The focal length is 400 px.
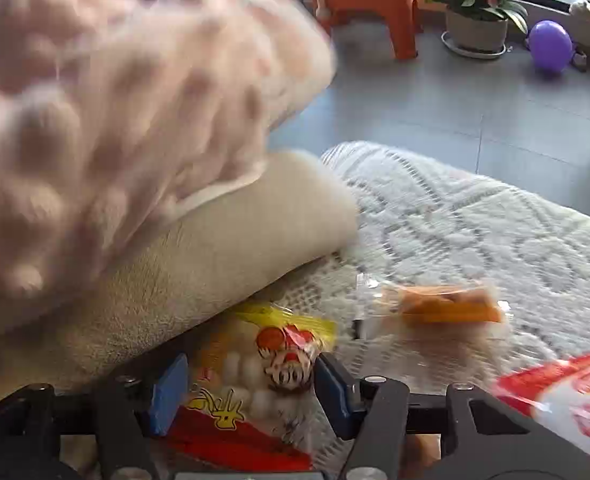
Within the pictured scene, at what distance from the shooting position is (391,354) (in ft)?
0.56

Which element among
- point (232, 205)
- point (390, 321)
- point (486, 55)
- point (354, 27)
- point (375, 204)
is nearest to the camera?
point (232, 205)

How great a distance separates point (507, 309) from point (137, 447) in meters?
0.17

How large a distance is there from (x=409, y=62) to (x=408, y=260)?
55.75 inches

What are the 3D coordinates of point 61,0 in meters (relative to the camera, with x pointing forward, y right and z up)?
(0.095, -0.072, 0.080)

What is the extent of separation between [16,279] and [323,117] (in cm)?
123.4

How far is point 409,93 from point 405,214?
46.57 inches

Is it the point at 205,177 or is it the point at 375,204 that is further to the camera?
the point at 375,204

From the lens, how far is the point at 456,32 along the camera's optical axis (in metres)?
1.33

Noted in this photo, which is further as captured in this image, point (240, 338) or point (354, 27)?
point (354, 27)

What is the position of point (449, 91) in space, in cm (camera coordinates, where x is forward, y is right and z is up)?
(123.1, 53.7, 51.0)

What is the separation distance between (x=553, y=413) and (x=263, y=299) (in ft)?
0.48

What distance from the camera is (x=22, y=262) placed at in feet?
0.24

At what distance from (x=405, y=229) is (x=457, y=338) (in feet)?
0.22

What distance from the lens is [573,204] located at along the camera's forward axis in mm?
873

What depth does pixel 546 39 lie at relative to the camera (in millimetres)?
1148

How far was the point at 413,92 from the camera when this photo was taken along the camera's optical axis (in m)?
1.25

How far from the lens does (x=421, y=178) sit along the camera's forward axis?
0.23 metres

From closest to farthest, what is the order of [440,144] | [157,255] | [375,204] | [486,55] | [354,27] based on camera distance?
[157,255] → [375,204] → [440,144] → [486,55] → [354,27]

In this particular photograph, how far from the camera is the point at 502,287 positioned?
0.597 ft

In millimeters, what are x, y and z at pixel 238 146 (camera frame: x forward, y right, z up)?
(108, -15, 26)

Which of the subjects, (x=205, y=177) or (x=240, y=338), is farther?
(x=240, y=338)

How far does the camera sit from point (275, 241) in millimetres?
169
